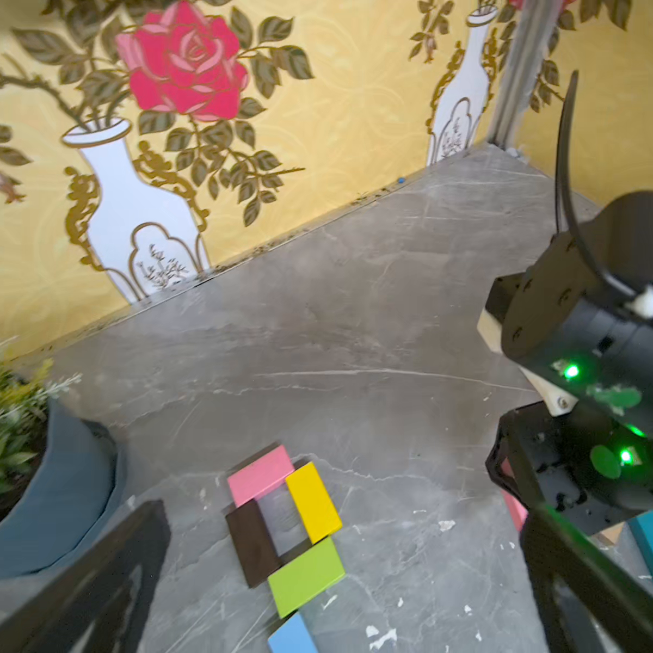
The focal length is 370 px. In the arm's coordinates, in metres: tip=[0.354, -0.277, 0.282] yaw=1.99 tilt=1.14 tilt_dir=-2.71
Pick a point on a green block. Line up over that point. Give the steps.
Green block: at (314, 570)
Going straight down, the gripper lands at: (344, 592)
Gap right in the image: about -0.024 m
Gap up in the image: about 0.014 m
Image right, in the arm's axes = (cos(yaw), sin(yaw)) = (cos(1.99), sin(1.99)) = (-0.407, 0.913)
Image up, in the arm's axes = (-sin(yaw), cos(yaw)) = (-0.913, -0.407)
Move = gap right * image right + gap up * image up = -0.024 * (-0.407, 0.913) + 0.014 * (-0.913, -0.407) = (-0.003, -0.028) m
Target = tip + move = (0.354, -0.277) + (-0.003, -0.028) = (0.351, -0.305) m
Length of the move = sqrt((-0.003)^2 + (-0.028)^2) = 0.028 m
Lined up to begin with (within 0.02 m)? 0.028 >= 0.02, so no
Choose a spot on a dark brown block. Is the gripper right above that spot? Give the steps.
Dark brown block: at (253, 542)
Going straight down, the gripper lands at: (344, 592)
Gap right in the image: about -0.079 m
Gap up in the image: about 0.032 m
Image right, in the arm's axes = (cos(yaw), sin(yaw)) = (cos(1.99), sin(1.99)) = (-0.407, 0.913)
Image up, in the arm's axes = (-sin(yaw), cos(yaw)) = (-0.913, -0.407)
Move = gap right * image right + gap up * image up = -0.079 * (-0.407, 0.913) + 0.032 * (-0.913, -0.407) = (0.003, -0.085) m
Target = tip + move = (0.354, -0.277) + (0.003, -0.085) = (0.357, -0.362) m
Length of the move = sqrt(0.003^2 + (-0.085)^2) = 0.085 m
Lined up (within 0.02 m)? 0.085 >= 0.02, so no
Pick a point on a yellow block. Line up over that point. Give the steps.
Yellow block: at (307, 488)
Going straight down, the gripper lands at: (344, 592)
Gap right in the image: about -0.033 m
Gap up in the image: about 0.074 m
Image right, in the arm's axes = (cos(yaw), sin(yaw)) = (cos(1.99), sin(1.99)) = (-0.407, 0.913)
Image up, in the arm's axes = (-sin(yaw), cos(yaw)) = (-0.913, -0.407)
Move = gap right * image right + gap up * image up = -0.033 * (-0.407, 0.913) + 0.074 * (-0.913, -0.407) = (-0.054, -0.060) m
Target = tip + move = (0.354, -0.277) + (-0.054, -0.060) = (0.300, -0.337) m
Length of the move = sqrt((-0.054)^2 + (-0.060)^2) = 0.081 m
Lined up to begin with (within 0.02 m)? 0.081 >= 0.02, so no
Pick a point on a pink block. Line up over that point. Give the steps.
Pink block: at (264, 474)
Going straight down, the gripper lands at: (344, 592)
Gap right in the image: about -0.076 m
Gap up in the image: about 0.085 m
Image right, in the arm's axes = (cos(yaw), sin(yaw)) = (cos(1.99), sin(1.99)) = (-0.407, 0.913)
Image up, in the arm's axes = (-sin(yaw), cos(yaw)) = (-0.913, -0.407)
Move = gap right * image right + gap up * image up = -0.076 * (-0.407, 0.913) + 0.085 * (-0.913, -0.407) = (-0.047, -0.104) m
Target = tip + move = (0.354, -0.277) + (-0.047, -0.104) = (0.307, -0.381) m
Length of the move = sqrt((-0.047)^2 + (-0.104)^2) = 0.114 m
Lined up to begin with (within 0.02 m)? 0.114 >= 0.02, so no
